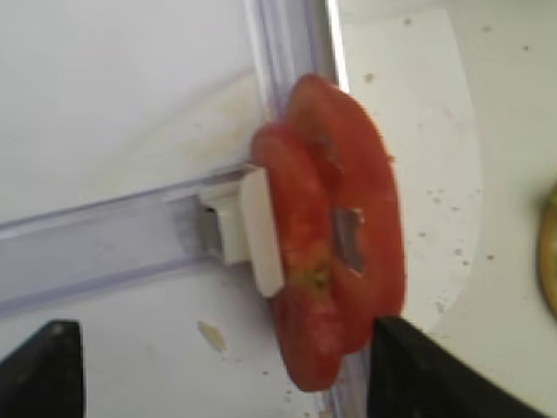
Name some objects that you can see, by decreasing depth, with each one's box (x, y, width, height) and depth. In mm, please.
1. red tomato slice: [252, 125, 93, 266]; 197 mm
2. red tomato slice: [286, 75, 119, 277]; 183 mm

